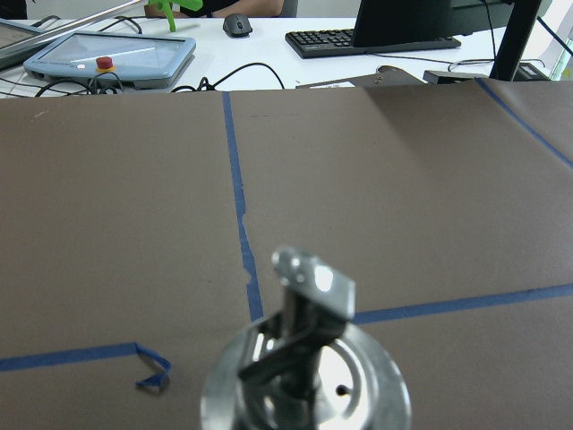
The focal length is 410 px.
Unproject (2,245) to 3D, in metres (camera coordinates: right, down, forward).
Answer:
(-0.244, 0.028, 0.352)

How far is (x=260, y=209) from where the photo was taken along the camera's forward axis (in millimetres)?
407

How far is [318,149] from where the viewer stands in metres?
0.495

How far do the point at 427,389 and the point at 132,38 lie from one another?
0.943m

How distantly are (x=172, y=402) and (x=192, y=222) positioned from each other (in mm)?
169

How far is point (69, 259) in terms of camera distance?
34.5 cm

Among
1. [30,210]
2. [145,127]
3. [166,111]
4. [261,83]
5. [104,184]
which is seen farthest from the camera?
[261,83]

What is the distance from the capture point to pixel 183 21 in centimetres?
112.7

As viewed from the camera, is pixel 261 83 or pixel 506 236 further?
pixel 261 83

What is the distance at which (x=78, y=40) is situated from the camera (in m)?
0.908

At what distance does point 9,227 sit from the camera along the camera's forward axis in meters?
0.369

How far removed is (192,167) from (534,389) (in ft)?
1.195

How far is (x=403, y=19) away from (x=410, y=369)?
0.563 m

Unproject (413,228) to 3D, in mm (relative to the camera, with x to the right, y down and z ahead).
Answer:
(120, 15, 397)

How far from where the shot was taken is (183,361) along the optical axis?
0.928 feet

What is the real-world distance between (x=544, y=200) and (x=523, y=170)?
5.3 cm

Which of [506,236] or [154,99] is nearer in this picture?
[506,236]

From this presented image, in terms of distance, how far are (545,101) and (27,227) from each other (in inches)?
27.62

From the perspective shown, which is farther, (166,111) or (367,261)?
(166,111)

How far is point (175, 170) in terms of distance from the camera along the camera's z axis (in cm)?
44.6

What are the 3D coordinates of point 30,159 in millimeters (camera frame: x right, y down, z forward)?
(-278, -58, 448)

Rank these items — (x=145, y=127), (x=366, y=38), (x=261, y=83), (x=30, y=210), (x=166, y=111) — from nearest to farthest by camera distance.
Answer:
(x=30, y=210) → (x=145, y=127) → (x=166, y=111) → (x=366, y=38) → (x=261, y=83)

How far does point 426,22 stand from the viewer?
683 millimetres
